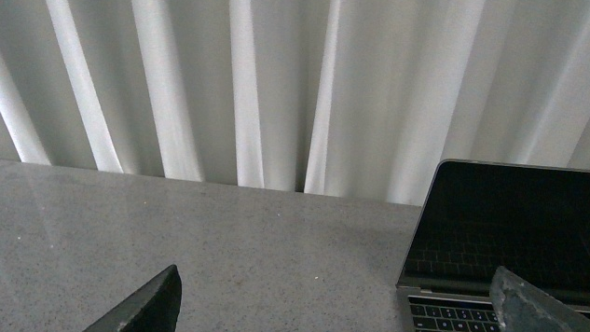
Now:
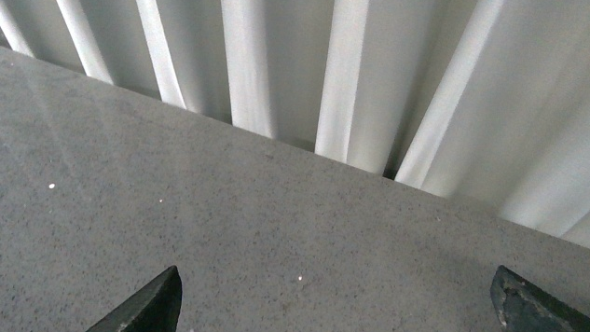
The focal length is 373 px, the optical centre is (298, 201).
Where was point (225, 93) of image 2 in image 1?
[156, 153]
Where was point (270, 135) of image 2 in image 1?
[200, 179]
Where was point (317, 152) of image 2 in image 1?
[240, 184]
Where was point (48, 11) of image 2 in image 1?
out of view
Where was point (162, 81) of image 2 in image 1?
[99, 154]
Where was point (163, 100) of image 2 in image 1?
[100, 169]
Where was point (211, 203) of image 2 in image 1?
[161, 231]
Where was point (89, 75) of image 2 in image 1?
[24, 161]
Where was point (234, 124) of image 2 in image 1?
[167, 177]
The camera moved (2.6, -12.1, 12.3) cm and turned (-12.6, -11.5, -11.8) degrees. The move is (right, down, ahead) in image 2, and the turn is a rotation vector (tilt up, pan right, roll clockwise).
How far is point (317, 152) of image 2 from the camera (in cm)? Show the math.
Same point in image 1: (240, 184)
Lens distortion: small
Corrected for the turn = (240, 184) rotated by (12.6, 11.5, 11.8) degrees = (328, 96)
Parallax in y = 96 - 152 = -56 px
Pixels from centre = 96 - 201 = -105 px
Depth = (focal length × move down - pixels from centre × move ahead) / parallax = (373 × (-12.1) - (-105) × 12.3) / (-56) = (-4513.3 - (-1291.5)) / (-56) = -3221.8 / (-56) = 57.5 cm
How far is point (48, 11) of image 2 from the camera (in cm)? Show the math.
Same point in image 1: out of view, so can't triangulate
Estimated depth ≈ 62.5 cm
